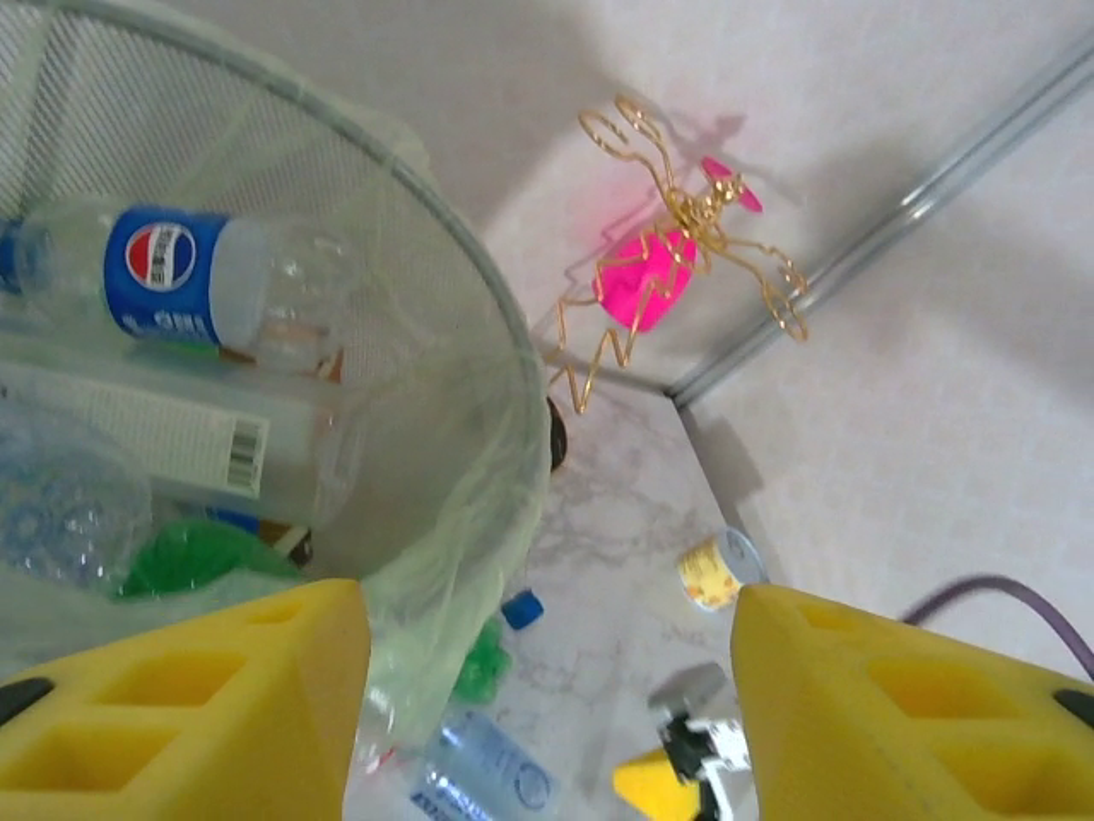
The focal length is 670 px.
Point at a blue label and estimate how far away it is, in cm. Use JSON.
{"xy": [158, 265], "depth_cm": 25.8}
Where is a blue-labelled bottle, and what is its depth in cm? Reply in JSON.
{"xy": [257, 286], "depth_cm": 28.0}
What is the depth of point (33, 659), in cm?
12.1
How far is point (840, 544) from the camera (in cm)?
81.8
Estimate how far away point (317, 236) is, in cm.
30.1
